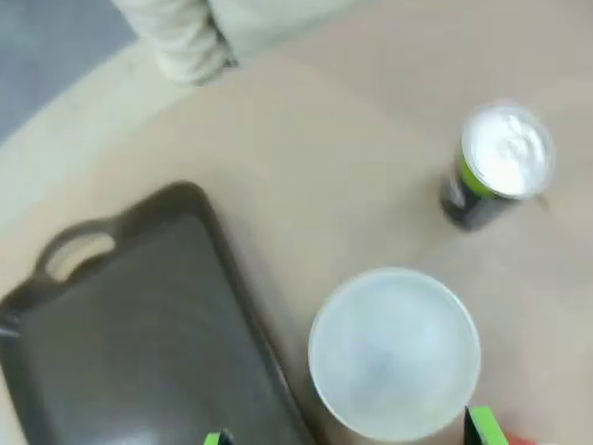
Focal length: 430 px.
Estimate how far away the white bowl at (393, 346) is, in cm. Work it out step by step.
Real size ≈ 11.5 cm
Edge pixels: (394, 269), (394, 440)
Size in pixels = 440 - 269 = 171 px
Distance from the camera = focal length · real size / size in pixels = 430 · 11.5 / 171 = 28.9 cm
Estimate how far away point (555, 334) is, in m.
0.32
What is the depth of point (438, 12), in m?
0.35
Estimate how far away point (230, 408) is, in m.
0.30
